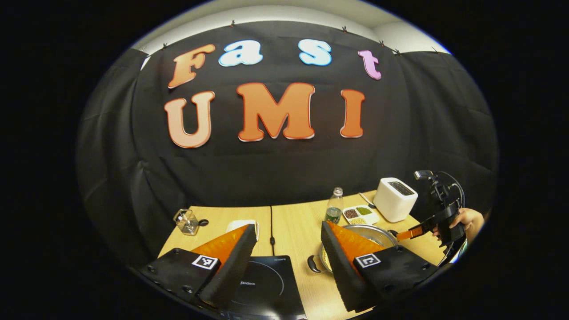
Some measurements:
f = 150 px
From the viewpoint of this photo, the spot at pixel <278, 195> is 26 inches away.
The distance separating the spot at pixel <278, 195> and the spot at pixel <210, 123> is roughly 19 inches.
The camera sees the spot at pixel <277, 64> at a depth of 17 inches.
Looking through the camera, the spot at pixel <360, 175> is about 27 inches away.
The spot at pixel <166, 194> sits 22 inches from the camera.
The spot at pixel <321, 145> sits 24 inches from the camera.
